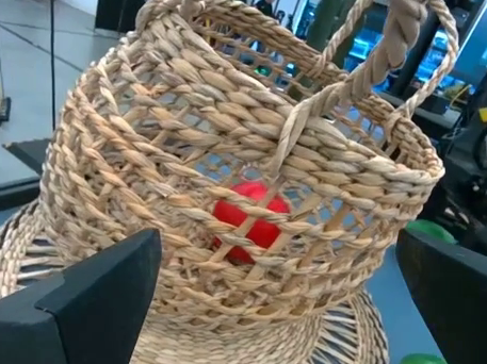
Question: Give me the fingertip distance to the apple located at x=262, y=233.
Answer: 8.7 centimeters

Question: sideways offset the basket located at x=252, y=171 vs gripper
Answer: 0.6 centimeters to the left

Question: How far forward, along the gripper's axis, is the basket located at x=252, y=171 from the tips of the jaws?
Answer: 8.7 centimeters

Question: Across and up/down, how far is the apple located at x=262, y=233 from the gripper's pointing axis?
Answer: 0.1 centimeters to the right, 3.7 centimeters down

